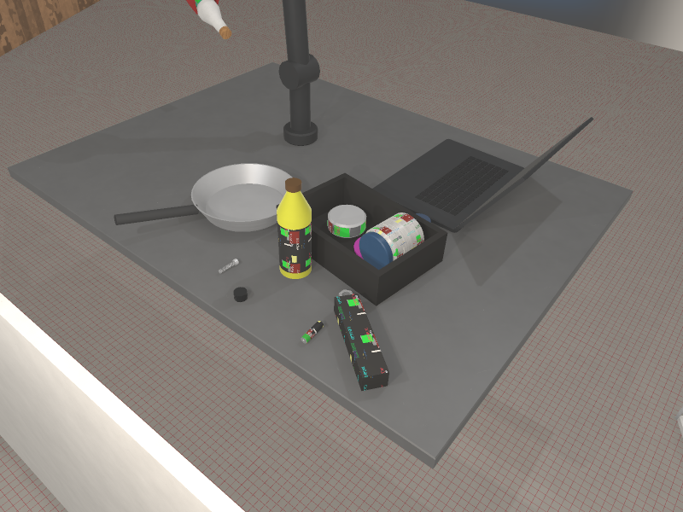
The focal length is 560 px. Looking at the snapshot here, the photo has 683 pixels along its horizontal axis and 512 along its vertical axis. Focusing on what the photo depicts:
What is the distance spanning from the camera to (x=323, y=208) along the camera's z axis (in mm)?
1282

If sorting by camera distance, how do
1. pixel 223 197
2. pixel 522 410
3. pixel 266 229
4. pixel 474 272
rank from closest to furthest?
pixel 474 272
pixel 266 229
pixel 223 197
pixel 522 410

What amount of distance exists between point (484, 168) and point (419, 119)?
327mm

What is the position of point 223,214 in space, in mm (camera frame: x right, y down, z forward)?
(-268, -94, 1276)

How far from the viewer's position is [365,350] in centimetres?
93.9

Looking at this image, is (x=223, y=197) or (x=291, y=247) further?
(x=223, y=197)

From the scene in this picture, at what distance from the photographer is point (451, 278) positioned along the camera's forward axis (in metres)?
1.139

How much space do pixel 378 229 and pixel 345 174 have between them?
0.796 ft

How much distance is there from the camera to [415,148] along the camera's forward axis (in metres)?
1.547

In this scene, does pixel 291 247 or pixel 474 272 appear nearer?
pixel 291 247

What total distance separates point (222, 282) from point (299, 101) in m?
0.596

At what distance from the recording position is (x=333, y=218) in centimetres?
121.9

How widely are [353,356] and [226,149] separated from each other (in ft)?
2.603

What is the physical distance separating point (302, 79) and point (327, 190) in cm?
34.3

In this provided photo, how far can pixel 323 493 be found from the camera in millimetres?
1584

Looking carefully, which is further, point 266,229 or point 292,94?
point 292,94

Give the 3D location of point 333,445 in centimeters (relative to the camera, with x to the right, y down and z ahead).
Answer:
(-2.4, 57.3, 169.9)

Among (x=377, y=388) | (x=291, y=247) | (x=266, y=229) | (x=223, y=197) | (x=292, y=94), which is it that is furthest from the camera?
(x=292, y=94)

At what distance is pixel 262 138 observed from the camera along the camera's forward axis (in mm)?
1561

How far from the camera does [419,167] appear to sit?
1444 mm

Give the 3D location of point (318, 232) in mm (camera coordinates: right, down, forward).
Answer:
(-45, -47, 1120)

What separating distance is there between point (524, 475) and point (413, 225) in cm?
95.8

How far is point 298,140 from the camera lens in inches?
59.91
